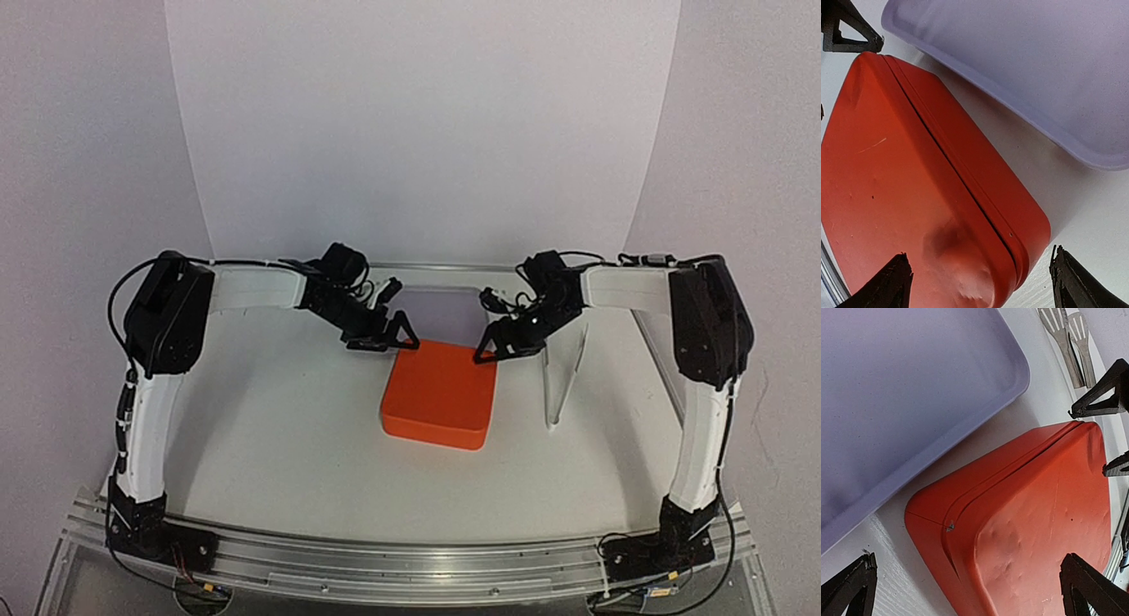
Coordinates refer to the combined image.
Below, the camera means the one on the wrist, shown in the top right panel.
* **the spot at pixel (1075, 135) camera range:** 12.8 centimetres
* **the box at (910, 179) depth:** 10.7 centimetres
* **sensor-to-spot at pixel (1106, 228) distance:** 11.6 centimetres
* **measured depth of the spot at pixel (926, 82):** 15.4 centimetres
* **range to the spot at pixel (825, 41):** 17.4 centimetres
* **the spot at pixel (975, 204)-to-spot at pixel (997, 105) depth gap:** 6.0 centimetres
